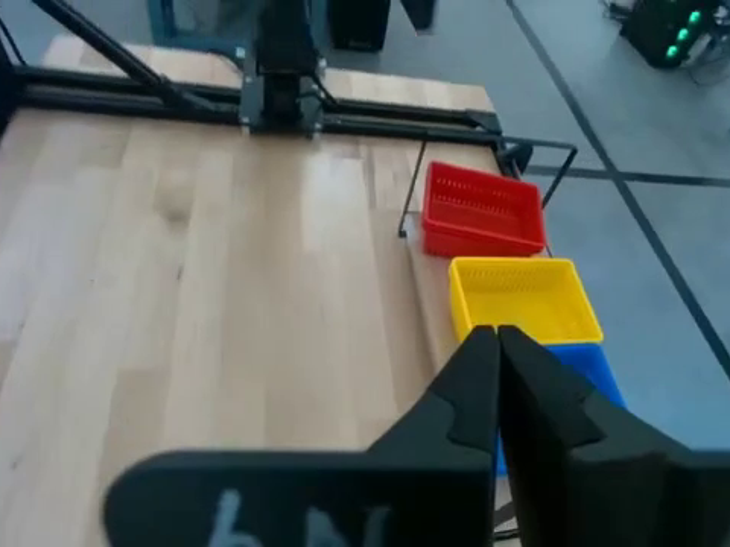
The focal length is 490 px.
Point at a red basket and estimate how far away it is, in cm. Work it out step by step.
Position in the image: (481, 205)
Edges: (423, 209), (540, 209)
Apparent span = 540 − 423 = 117 px
Physical span ≈ 15.4 cm
Distance = focal length × physical span ÷ apparent span = 490 × 15.4 ÷ 117 = 64.5 cm
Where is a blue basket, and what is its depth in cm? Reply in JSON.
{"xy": [580, 356], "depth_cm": 52.5}
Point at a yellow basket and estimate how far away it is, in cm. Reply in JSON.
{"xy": [508, 290], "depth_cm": 60.5}
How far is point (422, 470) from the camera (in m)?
0.035
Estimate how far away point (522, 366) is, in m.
0.084
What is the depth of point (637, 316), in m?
1.939
